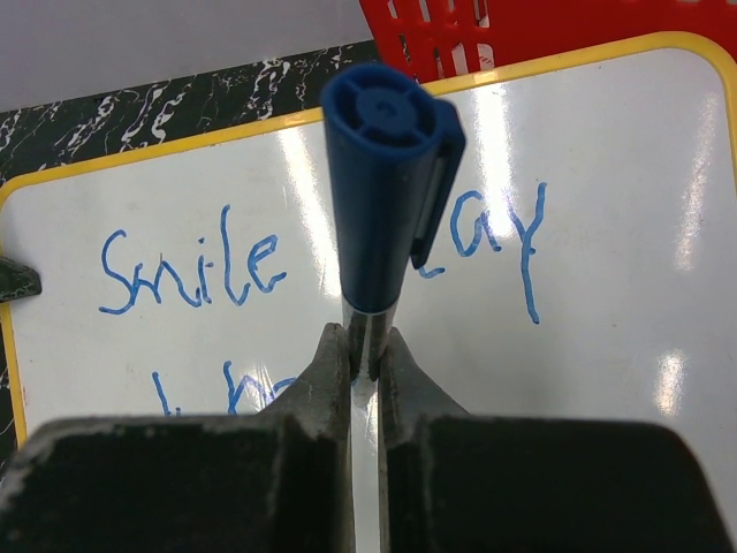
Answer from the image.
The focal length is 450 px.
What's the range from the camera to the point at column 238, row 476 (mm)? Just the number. 35
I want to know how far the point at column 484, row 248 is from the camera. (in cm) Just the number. 18.3
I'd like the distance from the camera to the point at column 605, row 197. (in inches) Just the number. 6.7
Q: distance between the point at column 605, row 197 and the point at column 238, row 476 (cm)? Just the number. 17.5
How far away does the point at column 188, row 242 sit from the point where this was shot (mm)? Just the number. 214
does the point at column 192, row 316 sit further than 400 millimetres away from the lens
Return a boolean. false
